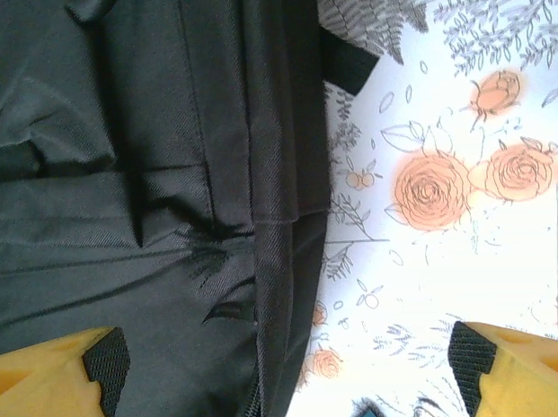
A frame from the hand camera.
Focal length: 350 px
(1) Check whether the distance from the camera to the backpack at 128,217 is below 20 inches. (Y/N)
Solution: Y.
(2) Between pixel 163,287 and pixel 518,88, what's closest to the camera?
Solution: Pixel 518,88.
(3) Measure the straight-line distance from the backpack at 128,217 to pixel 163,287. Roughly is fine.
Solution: ~2 inches.
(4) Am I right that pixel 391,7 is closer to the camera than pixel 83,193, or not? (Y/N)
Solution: Y.
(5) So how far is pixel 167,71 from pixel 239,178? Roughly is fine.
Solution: ~3 inches.
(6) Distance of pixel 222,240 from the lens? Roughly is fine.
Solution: ~9 inches.
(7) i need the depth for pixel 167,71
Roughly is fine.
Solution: ~8 inches.
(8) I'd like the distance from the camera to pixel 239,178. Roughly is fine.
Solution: ~8 inches.
